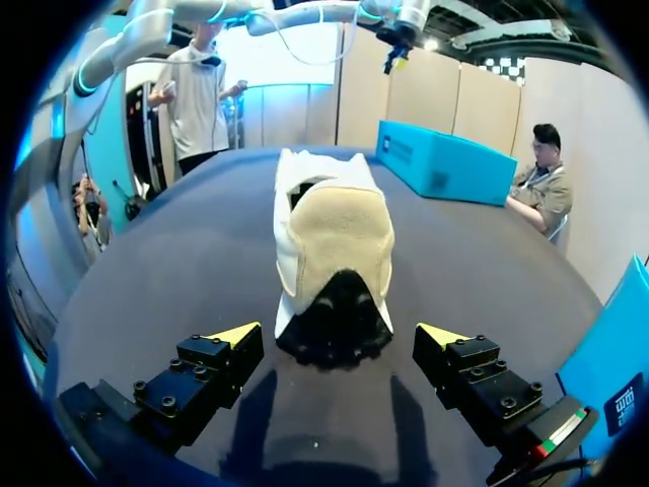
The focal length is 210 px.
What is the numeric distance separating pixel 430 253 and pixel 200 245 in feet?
1.014

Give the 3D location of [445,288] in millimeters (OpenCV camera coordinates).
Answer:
(118, 43, 212)

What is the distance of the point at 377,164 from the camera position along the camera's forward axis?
61.9 centimetres

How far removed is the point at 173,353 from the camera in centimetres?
12.5

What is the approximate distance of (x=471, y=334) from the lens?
163mm

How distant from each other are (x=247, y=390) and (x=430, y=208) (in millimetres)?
398

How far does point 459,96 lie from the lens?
5.505 feet

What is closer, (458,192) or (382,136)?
(458,192)

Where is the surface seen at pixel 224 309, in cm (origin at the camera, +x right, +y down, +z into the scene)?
(-10.5, 5.6, 17.2)

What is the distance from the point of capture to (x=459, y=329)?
16.8 centimetres

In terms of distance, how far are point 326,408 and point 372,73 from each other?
2.332 meters

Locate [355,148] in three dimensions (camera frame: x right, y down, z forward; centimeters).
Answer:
(7.2, -43.0, 83.8)

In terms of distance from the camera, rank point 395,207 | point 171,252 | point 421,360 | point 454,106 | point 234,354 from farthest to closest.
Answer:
point 454,106
point 395,207
point 171,252
point 421,360
point 234,354

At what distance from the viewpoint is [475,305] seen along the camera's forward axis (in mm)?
191

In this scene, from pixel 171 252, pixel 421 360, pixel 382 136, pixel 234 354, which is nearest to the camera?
pixel 234 354

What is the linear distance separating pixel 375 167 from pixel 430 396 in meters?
0.582

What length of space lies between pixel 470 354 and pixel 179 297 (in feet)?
0.797

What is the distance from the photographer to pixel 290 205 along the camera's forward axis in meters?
0.146

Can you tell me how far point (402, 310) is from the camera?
0.187m

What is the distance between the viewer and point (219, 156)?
0.717m

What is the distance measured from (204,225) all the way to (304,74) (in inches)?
69.55

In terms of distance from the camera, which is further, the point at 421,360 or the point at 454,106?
the point at 454,106

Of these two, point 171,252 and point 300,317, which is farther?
point 171,252
